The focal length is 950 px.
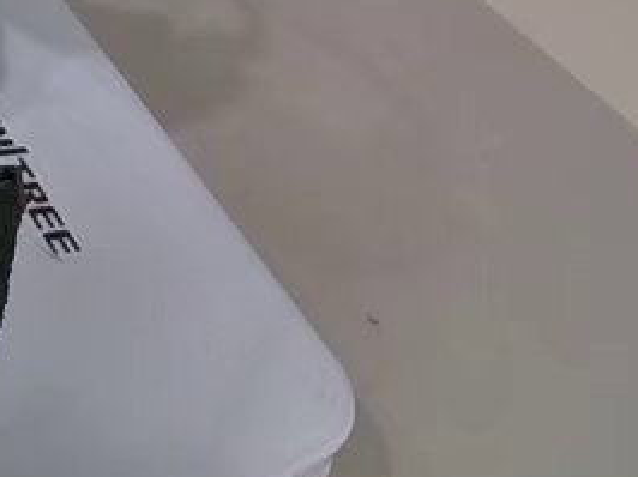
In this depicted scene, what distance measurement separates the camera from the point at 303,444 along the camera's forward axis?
0.723ft

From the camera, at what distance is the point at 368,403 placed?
0.248 meters

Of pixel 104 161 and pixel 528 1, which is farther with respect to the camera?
pixel 528 1

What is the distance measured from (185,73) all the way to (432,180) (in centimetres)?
8.8

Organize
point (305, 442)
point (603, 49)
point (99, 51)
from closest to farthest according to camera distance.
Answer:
point (305, 442) < point (99, 51) < point (603, 49)

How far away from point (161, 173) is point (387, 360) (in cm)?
7.8

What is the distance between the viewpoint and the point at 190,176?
259mm

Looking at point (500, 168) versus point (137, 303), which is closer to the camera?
point (137, 303)

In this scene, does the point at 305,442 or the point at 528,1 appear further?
the point at 528,1

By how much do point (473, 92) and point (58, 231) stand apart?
168 millimetres

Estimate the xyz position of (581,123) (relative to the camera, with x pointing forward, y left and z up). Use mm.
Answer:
(343, -94, 42)

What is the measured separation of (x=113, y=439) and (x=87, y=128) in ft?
0.298

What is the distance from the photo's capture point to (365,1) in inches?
14.15

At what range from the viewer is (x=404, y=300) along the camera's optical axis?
0.271 meters

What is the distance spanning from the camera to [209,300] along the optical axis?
23.6 cm

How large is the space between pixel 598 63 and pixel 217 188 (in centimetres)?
17.5

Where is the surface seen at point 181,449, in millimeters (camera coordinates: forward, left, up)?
(210, 30, -45)

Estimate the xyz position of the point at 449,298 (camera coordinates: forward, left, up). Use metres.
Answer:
(0.275, -0.037, -0.016)

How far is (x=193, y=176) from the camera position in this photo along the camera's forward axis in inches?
10.21

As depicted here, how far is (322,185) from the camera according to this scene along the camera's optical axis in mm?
291

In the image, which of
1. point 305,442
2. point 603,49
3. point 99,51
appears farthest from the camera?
point 603,49

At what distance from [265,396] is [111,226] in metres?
0.058

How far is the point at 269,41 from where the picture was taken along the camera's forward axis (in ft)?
1.081
